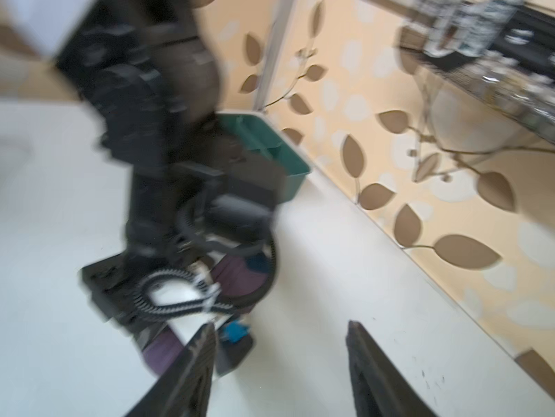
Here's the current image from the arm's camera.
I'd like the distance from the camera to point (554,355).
0.431m
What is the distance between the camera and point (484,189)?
0.459m
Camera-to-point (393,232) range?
0.610m
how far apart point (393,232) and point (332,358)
0.383m
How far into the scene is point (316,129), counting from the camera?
0.727m
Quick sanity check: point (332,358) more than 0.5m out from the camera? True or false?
False
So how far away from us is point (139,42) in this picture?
0.109m
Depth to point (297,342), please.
0.331m
